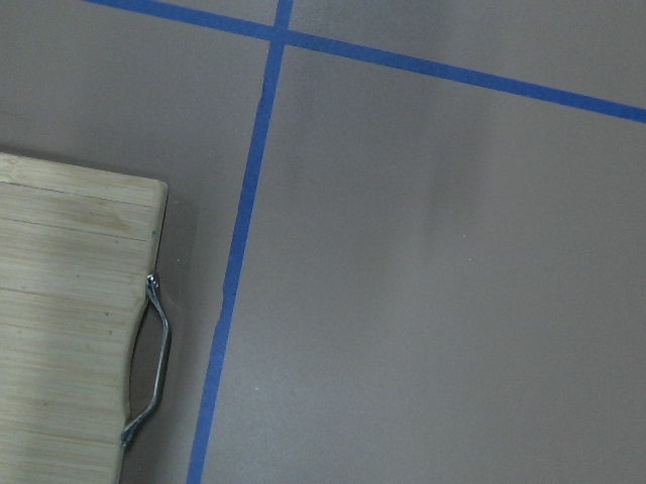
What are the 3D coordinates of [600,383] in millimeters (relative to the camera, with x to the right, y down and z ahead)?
(206, 107, 348)

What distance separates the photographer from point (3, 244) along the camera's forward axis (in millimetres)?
299

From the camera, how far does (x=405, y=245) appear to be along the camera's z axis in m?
0.336

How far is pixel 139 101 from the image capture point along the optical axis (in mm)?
320

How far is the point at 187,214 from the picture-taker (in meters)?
0.324

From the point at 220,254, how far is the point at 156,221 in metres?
0.048

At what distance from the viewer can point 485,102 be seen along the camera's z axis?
338 millimetres

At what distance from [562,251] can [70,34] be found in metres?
0.380

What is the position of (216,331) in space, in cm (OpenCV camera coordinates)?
(-7.5, 6.4, 32.7)

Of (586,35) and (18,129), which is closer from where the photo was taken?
(18,129)

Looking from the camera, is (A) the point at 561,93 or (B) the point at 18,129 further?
(A) the point at 561,93

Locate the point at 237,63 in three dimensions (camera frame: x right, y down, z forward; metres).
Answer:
(-0.060, -0.124, 0.325)

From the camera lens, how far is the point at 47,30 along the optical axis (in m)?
0.315

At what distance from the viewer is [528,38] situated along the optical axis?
34.0 cm

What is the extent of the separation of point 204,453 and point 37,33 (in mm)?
310

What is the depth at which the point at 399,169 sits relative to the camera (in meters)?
0.334

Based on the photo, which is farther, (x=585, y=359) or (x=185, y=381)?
(x=585, y=359)

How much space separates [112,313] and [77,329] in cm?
2.5

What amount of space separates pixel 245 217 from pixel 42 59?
0.567ft

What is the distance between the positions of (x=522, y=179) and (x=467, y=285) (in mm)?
87

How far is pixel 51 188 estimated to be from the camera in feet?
0.987
